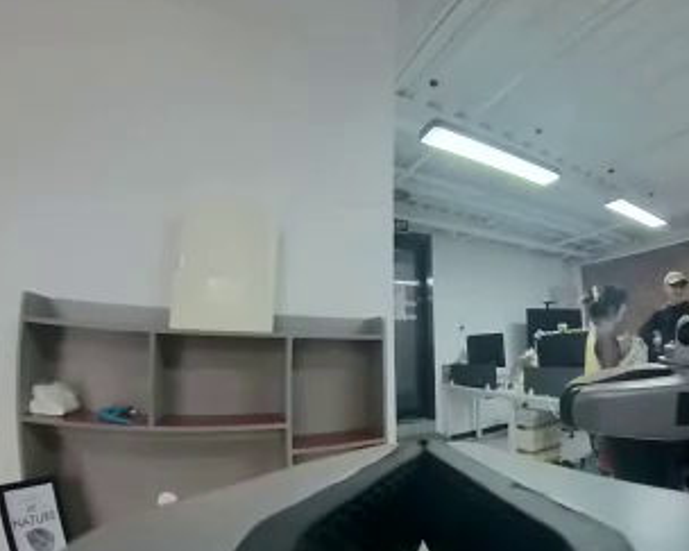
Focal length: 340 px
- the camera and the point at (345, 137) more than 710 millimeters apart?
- yes
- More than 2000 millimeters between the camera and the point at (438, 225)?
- yes
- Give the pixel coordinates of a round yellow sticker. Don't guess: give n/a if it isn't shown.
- n/a
